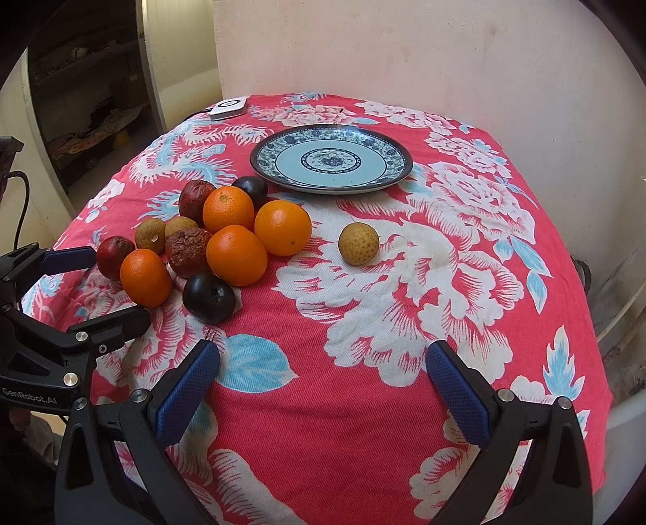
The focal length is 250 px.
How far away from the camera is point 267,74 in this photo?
0.366 metres

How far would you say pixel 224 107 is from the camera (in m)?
0.328

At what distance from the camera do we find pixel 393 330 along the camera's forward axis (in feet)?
0.393

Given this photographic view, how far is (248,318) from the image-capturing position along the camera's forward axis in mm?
122

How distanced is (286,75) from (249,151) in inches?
10.78

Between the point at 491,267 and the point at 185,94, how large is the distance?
1.773 metres

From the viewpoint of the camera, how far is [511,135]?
33.0 cm

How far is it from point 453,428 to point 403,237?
4.73 inches

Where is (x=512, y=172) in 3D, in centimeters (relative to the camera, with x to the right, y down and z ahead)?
(26.3, -13.8, 25.2)

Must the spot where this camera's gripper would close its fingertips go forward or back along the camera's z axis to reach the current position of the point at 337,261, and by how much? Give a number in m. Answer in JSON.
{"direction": "forward", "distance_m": 0.019}

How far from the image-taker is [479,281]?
139 mm

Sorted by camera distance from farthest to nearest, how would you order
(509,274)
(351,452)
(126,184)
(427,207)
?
(126,184) → (427,207) → (509,274) → (351,452)

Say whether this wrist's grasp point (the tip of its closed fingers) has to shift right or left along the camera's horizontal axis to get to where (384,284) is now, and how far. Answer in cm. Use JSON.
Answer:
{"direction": "right", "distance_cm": 3.2}

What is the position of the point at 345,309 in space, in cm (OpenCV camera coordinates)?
(1.1, 1.9, 12.7)

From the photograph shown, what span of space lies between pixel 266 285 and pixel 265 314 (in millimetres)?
18

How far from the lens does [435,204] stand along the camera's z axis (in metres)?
0.184

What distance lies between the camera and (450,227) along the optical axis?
0.551 feet

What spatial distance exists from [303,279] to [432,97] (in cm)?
43.1

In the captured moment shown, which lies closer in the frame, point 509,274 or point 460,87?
point 509,274

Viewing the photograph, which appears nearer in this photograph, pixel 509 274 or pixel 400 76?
pixel 509 274

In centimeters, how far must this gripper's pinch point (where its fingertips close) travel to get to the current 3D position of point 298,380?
3.0

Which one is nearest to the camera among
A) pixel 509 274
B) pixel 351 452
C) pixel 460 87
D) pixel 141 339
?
pixel 351 452

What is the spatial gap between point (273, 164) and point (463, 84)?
390 mm

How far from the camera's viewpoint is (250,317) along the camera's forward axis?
4.83 inches

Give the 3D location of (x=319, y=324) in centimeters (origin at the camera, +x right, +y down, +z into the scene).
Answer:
(-0.2, 2.6, 12.1)

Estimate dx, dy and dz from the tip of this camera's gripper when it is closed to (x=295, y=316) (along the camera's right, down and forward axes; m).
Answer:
(-0.016, -0.014, -0.006)

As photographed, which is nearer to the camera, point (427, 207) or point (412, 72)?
point (427, 207)
